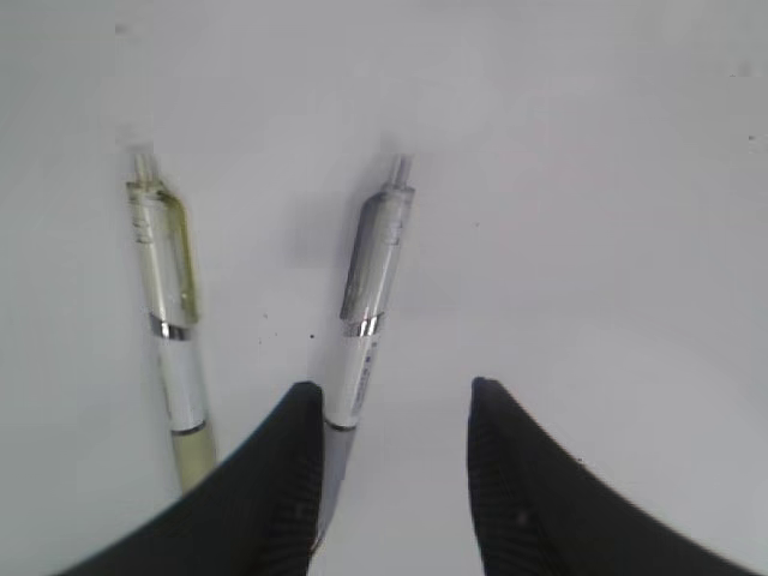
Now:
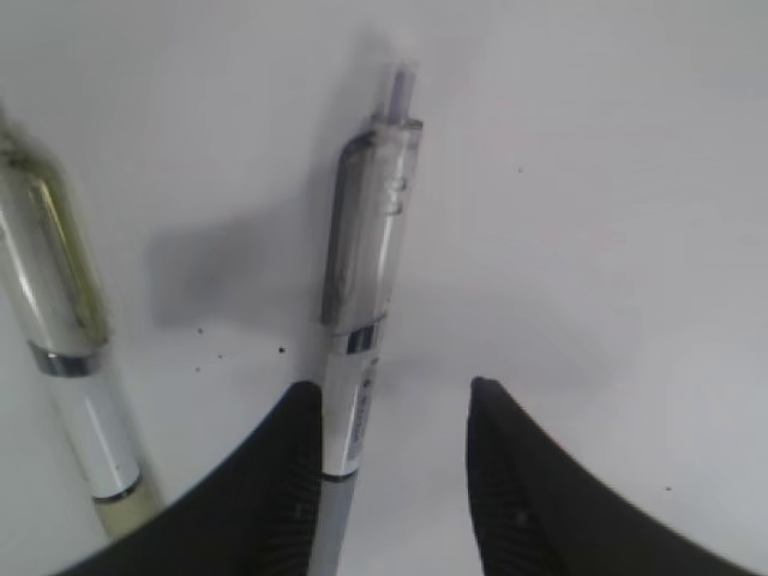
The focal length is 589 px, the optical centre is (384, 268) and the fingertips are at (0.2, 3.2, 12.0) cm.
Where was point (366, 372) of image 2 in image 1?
[368, 352]
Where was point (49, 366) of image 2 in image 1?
[160, 331]
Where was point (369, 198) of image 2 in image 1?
[378, 233]
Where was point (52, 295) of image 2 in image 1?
[170, 285]
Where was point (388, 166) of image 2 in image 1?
[392, 213]
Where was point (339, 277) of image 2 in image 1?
[354, 286]
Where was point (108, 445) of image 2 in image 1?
[188, 393]
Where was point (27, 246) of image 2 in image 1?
[161, 250]
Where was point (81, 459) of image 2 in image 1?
[168, 401]
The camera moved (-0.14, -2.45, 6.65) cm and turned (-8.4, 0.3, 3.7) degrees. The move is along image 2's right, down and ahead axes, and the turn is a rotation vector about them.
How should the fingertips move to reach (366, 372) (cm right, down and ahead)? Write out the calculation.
Match in image 1: (368, 352)
Lens distortion: small
Corrected for the turn = (368, 352) rotated by (8.4, -0.3, -3.7) degrees = (368, 266)
Shift in y = 266 - 372 = -106 px
Pixels from centre = 266 - 268 = -2 px
Depth = (focal length * move down - pixels from centre * move ahead) / shift = (589 * (-2.45) - (-2) * 6.65) / (-106) = (-1443.05 - (-13.3)) / (-106) = -1429.75 / (-106) = 13.5 cm
Right of the camera = (x - centre x) * depth / focal length = (366 - 384) * 13.5 / 589 = -0.4 cm
Down from the camera = (y - centre y) * depth / focal length = (372 - 268) * 13.5 / 589 = 2.4 cm
Offset = (right, down, depth) - fingertips = (-0.4, 2.4, 13.5) - (0.2, 3.2, 12.0) = (-0.6, -0.8, 1.5) cm
Between the fingers? no
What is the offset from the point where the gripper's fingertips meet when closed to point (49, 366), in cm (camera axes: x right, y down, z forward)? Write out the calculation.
Match in image 1: (160, 331)
Lens distortion: small
Corrected for the turn = (160, 331) rotated by (8.4, -0.3, -3.7) degrees = (160, 259)
Shift in x = 160 - 49 = 111 px
Pixels from centre = 160 - 384 = -224 px
Depth = (focal length * move right - pixels from centre * move ahead) / shift = (589 * (-0.14) - (-224) * 6.65) / 111 = (-82.46 - (-1489.6)) / 111 = 1407.14 / 111 = 12.7 cm
Right of the camera = (x - centre x) * depth / focal length = (49 - 384) * 12.7 / 589 = -7.2 cm
Down from the camera = (y - centre y) * depth / focal length = (366 - 268) * 12.7 / 589 = 2.1 cm
Offset = (right, down, depth) - fingertips = (-7.2, 2.1, 12.7) - (0.2, 3.2, 12.0) = (-7.4, -1.1, 0.7) cm
Between the fingers? no
